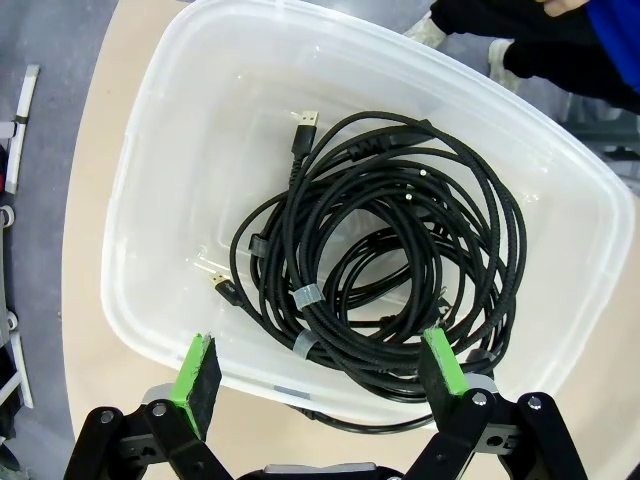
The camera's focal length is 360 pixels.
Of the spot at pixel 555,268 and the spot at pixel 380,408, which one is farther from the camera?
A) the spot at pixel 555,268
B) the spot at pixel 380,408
A) the spot at pixel 555,268
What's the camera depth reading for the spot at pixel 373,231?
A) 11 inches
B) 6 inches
A) 11 inches
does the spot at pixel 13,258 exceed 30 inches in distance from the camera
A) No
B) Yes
B) Yes
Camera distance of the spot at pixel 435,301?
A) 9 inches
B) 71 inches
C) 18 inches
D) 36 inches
A) 9 inches
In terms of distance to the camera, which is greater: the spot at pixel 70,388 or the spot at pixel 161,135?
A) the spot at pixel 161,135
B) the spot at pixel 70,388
B) the spot at pixel 70,388
